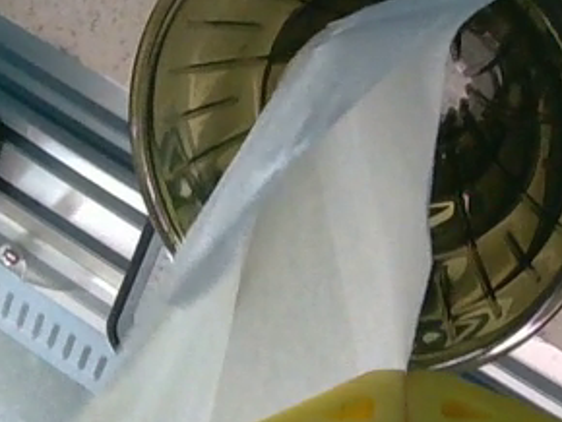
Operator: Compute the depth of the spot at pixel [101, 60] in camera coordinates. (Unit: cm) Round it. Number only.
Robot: 39
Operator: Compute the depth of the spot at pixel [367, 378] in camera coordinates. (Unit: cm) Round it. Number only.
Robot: 9
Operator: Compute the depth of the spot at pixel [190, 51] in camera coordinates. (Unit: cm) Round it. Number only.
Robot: 17
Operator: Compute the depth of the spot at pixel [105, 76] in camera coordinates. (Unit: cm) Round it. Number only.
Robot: 39
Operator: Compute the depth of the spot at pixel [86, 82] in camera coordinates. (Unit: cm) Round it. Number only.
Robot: 40
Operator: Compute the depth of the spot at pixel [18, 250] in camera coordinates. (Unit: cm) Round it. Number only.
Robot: 45
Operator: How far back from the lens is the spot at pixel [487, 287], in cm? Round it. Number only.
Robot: 17
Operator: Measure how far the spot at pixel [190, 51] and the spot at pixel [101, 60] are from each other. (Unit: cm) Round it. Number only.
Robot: 23
